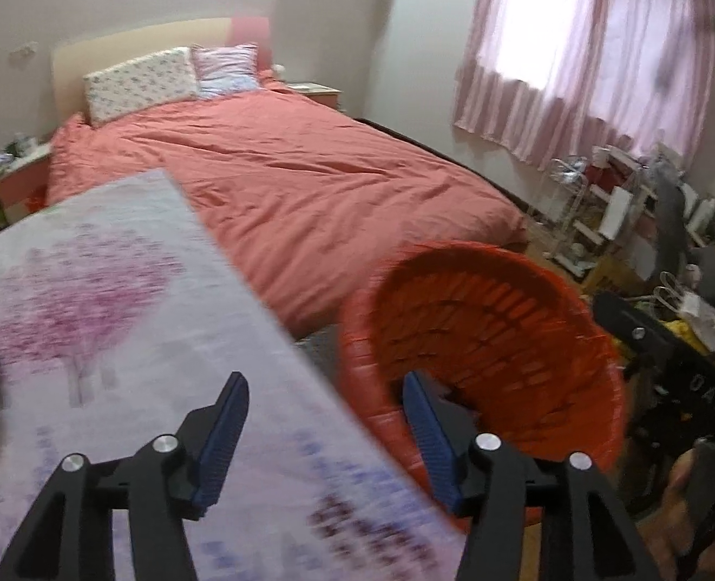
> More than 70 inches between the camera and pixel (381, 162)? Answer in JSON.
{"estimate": false}
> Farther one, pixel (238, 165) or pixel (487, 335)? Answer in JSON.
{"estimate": "pixel (238, 165)"}
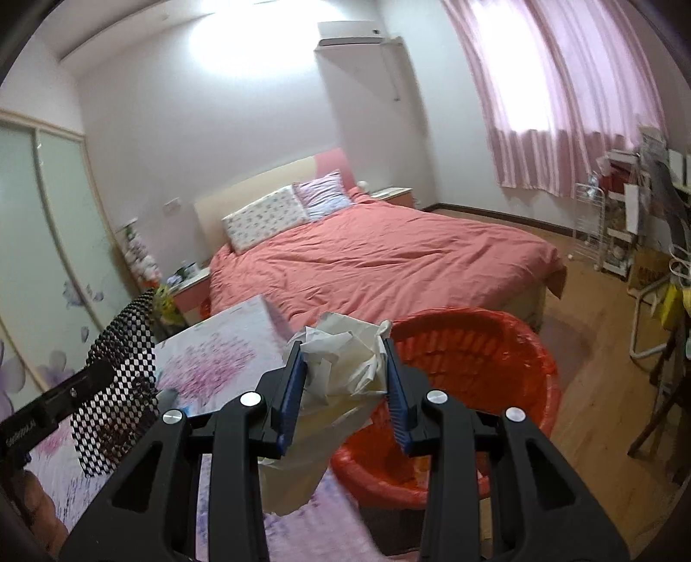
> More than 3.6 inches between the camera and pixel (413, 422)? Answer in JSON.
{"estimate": false}
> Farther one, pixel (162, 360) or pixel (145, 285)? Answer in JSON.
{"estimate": "pixel (145, 285)"}
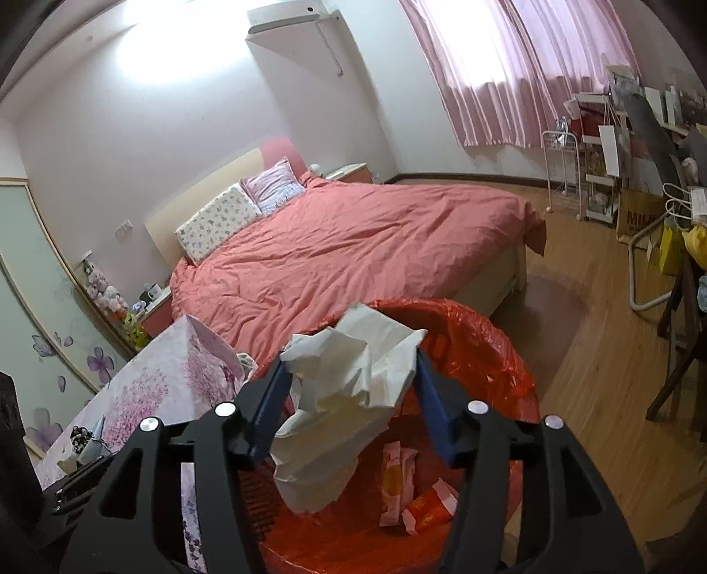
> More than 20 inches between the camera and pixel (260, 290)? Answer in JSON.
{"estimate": true}
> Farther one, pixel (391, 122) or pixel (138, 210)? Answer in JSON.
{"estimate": "pixel (391, 122)"}
